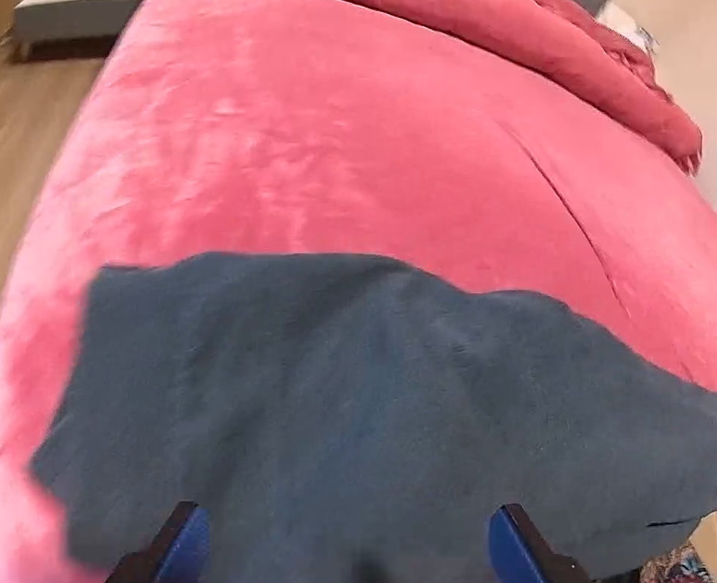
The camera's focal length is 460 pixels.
[request] How far would I have to move to get from point x=418, y=163 to point x=375, y=126 in a straight line (cm)?
[reply] Approximately 6.9 cm.
[request] Work out which of point x=698, y=147 and point x=418, y=163 is closer to the camera.
[reply] Point x=418, y=163.
[request] I want to know how far point x=51, y=69 is from the camera. Give it in cm.
[reply] Approximately 126.4 cm.
[request] Depth check: which is nearer the camera, point x=375, y=126 or point x=181, y=398?
[reply] Point x=181, y=398.
[request] Q: distance between point x=703, y=316 and point x=698, y=147 (cm)?
[reply] Approximately 109.5 cm.
[request] Point x=663, y=148 — depth (cm)?
[reply] Approximately 123.9 cm.
[request] Quick one: depth of point x=703, y=316 (cm)?
[reply] Approximately 58.7 cm.
